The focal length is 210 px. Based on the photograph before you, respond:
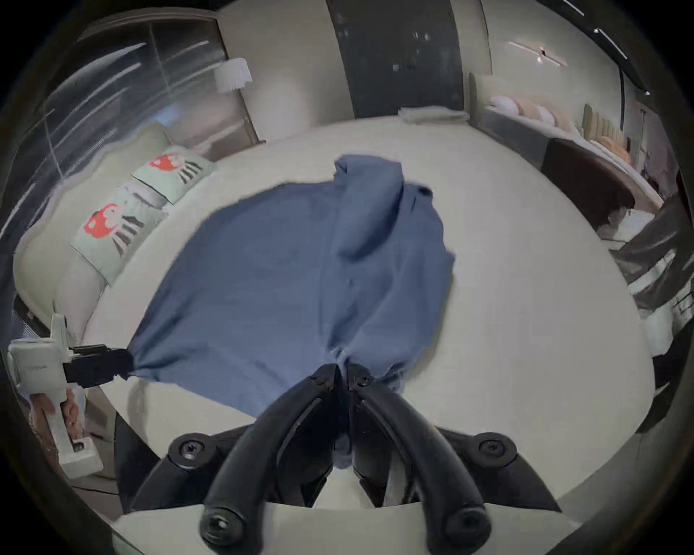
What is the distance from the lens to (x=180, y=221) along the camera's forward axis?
54.1cm

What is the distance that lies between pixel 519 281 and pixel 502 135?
90.39 inches

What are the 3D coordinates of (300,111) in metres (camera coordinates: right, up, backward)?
(-0.591, 2.124, -2.002)

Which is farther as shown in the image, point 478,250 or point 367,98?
point 367,98

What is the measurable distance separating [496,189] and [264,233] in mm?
440

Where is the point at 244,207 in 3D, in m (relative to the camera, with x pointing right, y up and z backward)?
(-0.228, 0.158, -0.403)

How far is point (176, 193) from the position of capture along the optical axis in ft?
2.529

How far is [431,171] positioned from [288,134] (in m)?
2.706

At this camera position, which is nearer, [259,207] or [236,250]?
[236,250]

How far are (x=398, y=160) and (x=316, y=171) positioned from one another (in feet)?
0.670

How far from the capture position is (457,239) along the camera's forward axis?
9.71 inches

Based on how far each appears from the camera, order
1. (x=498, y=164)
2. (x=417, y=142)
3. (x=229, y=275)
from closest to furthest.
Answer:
(x=229, y=275) → (x=498, y=164) → (x=417, y=142)

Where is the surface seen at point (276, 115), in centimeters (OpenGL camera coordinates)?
(-91.5, 211.7, -201.8)

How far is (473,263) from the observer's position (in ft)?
0.715

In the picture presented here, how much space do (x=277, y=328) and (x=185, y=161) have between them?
1.283 metres

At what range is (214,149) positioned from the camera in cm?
153.2

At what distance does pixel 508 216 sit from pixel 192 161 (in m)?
1.438

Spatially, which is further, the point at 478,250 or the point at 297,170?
the point at 297,170

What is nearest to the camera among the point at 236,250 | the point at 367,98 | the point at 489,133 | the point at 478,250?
the point at 478,250

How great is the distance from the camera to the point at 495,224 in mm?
249

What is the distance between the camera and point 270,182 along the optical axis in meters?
0.500

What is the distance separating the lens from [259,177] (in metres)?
0.563

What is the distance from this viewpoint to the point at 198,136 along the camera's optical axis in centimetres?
129.4
